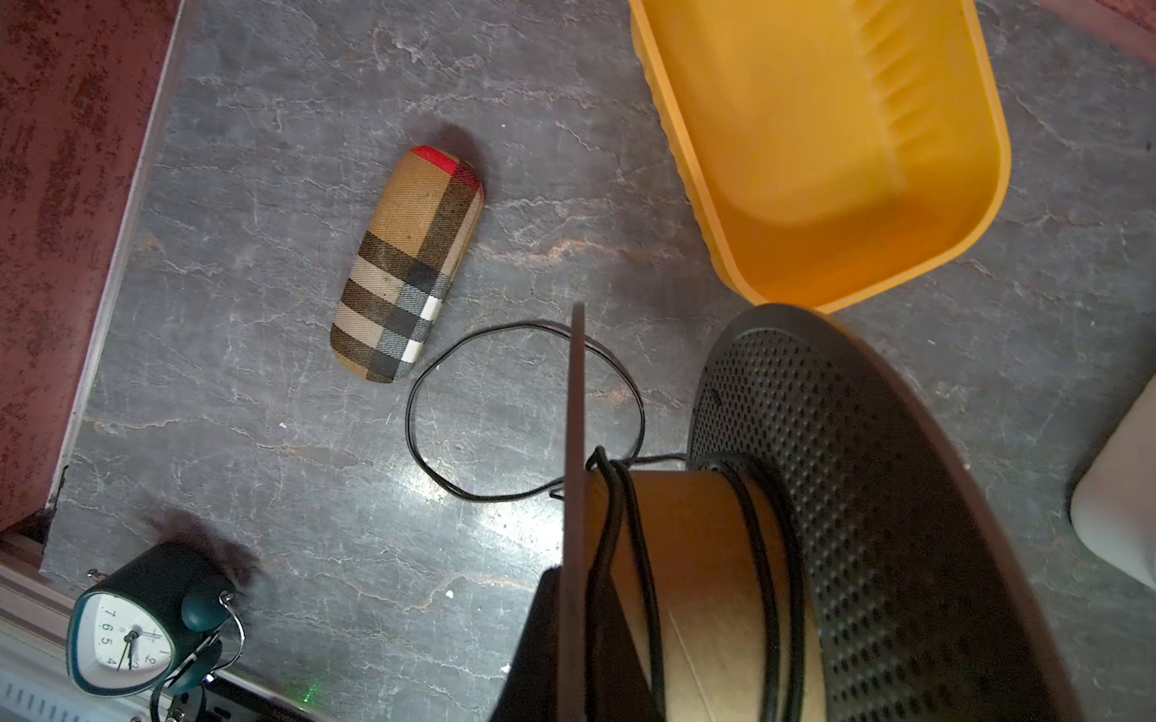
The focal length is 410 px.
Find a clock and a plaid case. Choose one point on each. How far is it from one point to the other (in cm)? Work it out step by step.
Clock: pixel (150, 615), depth: about 29.4 cm
Plaid case: pixel (423, 224), depth: about 27.3 cm
Offset in the image plane: about 33.0 cm
Depth offset = 29.4 - 27.3 = 2.1 cm
Total distance = sqrt(offset in the image plane^2 + depth offset^2) = sqrt(33.0^2 + 2.1^2) = 33.1 cm
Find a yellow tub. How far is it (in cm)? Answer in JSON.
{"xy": [832, 114], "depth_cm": 28.2}
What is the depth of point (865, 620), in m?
0.086
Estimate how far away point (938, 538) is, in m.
0.068
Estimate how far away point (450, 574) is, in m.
0.342
